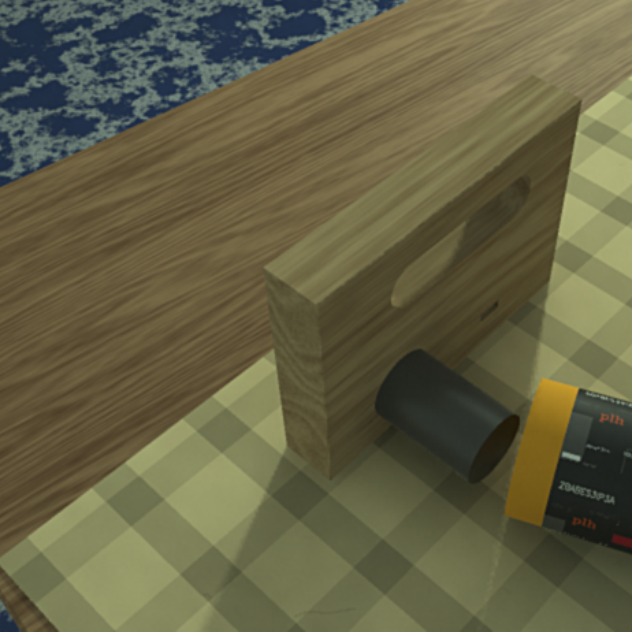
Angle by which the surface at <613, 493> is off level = 49 deg
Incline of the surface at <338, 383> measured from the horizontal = 90 deg
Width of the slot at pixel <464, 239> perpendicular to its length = 1 inch
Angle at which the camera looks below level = 48 deg
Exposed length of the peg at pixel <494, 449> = 2 inches
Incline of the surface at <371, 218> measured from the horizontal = 0 deg
